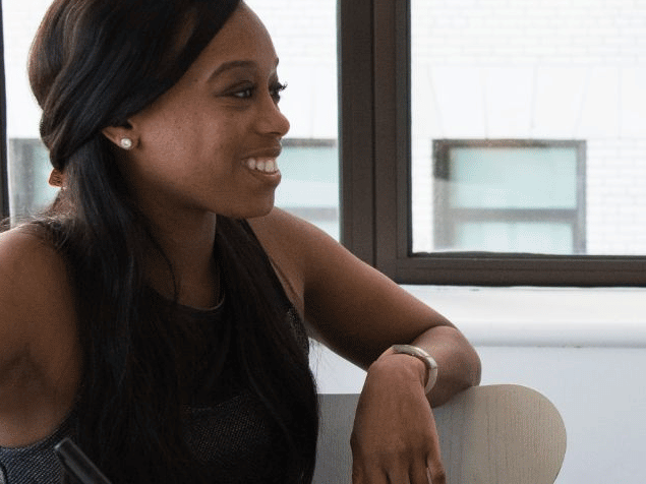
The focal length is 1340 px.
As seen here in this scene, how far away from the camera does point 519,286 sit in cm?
324

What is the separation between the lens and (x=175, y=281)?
6.07 ft

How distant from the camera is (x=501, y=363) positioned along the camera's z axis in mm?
2859

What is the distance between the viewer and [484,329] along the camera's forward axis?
111 inches

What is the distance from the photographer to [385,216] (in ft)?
10.7

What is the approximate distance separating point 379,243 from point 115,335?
161cm

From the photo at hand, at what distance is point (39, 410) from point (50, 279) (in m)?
0.16

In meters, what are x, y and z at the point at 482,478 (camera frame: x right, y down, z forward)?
(0.22, 0.32, 1.83)

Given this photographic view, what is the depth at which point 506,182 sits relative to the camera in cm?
327

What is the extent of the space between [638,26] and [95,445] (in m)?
1.95

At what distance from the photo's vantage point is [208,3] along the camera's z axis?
1.83 metres

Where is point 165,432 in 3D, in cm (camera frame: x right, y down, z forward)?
(-19, 23, 173)

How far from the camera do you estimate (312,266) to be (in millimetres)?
2184

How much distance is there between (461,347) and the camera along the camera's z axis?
2046 millimetres

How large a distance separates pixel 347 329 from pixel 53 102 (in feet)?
2.02

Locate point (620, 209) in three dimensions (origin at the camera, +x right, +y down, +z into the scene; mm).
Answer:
(727, -78, 3236)

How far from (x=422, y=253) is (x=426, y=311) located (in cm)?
110

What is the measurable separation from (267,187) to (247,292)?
146mm
